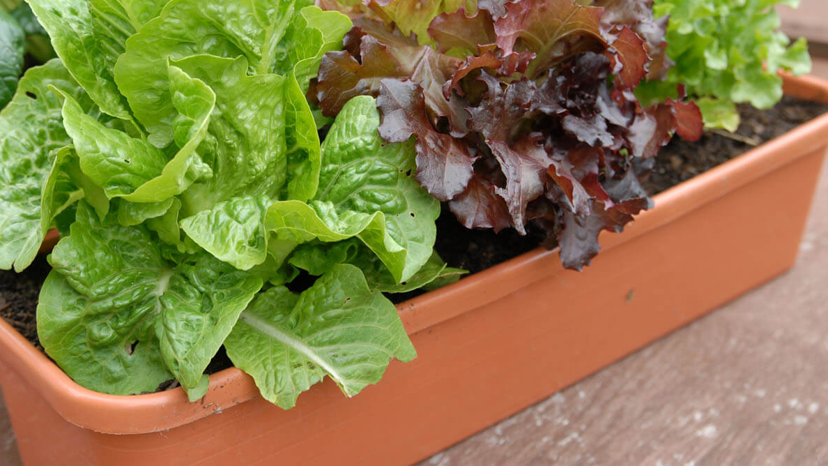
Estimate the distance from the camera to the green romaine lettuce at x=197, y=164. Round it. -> approximately 0.63 m
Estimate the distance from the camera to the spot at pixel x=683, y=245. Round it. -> approximately 0.86 m
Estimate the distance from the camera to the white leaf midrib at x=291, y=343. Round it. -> approximately 0.67 m
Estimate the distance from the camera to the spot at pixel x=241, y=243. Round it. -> approximately 0.63 m
